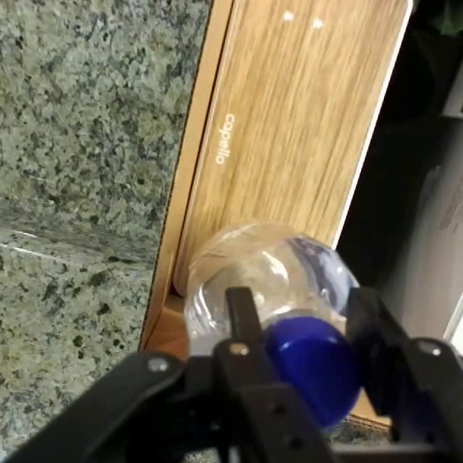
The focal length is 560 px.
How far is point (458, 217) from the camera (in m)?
0.327
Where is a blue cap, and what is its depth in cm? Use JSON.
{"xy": [308, 348], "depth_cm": 14.9}
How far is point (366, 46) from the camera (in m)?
0.309
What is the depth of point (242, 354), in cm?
12.5
